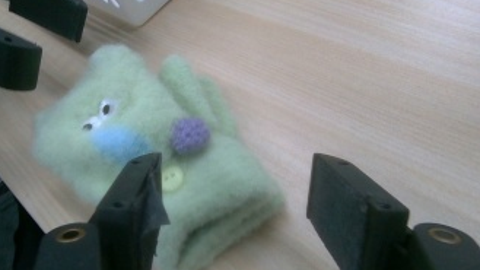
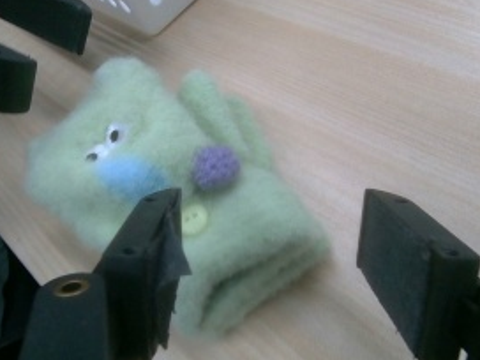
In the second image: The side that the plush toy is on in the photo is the left.
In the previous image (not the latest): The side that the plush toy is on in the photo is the left.
